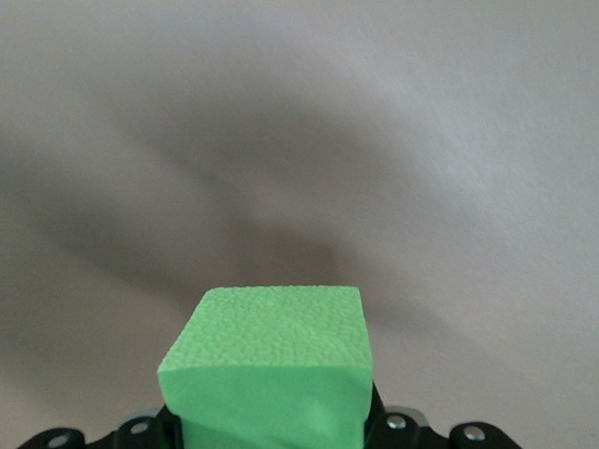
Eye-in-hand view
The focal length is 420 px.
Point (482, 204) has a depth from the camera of 200 millimetres.
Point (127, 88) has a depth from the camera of 212 millimetres.
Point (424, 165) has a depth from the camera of 200 millimetres.
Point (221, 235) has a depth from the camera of 221 millimetres.
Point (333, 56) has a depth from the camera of 196 millimetres.
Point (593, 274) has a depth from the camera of 199 millimetres.
